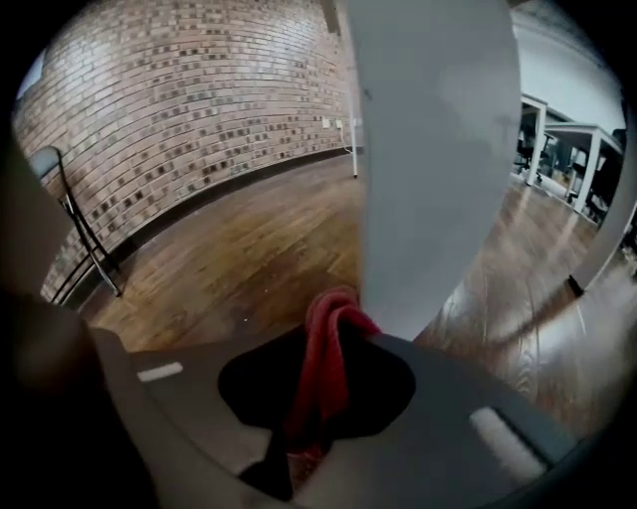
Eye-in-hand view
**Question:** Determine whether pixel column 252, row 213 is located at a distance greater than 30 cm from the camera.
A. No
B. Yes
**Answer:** B

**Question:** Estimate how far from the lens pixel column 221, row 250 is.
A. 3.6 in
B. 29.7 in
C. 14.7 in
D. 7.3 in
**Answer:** C

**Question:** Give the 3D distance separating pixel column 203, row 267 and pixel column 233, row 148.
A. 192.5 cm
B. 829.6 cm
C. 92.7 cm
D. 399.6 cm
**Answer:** C

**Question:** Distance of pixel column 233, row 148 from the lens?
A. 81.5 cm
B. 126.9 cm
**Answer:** A

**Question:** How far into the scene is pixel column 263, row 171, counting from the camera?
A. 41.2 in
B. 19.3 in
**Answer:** A

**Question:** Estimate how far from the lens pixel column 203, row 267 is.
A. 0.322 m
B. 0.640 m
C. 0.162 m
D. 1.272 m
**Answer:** A

